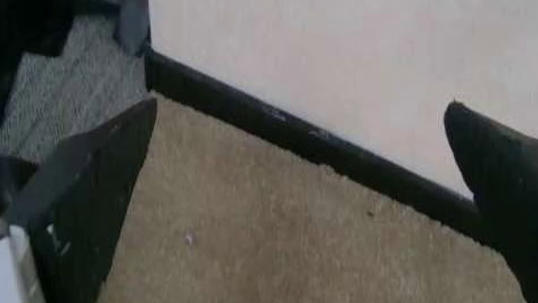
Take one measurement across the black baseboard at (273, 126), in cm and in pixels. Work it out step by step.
Physical size ~ 47.4 cm
Endpoints: (145, 68), (479, 221)
Size in pixels = sqrt((479 - 145)**2 + (221 - 68)**2) = 367 px
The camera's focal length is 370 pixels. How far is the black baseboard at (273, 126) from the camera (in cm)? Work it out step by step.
Depth = focal length * physical size / size in pixels = 370 * 47.4 / 367 = 47.8 cm
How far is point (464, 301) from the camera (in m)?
0.474
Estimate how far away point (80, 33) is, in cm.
52.2
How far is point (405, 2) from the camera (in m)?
0.346
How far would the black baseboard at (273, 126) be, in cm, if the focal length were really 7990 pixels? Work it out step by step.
Depth = focal length * physical size / size in pixels = 7990 * 47.4 / 367 = 1032.0 cm
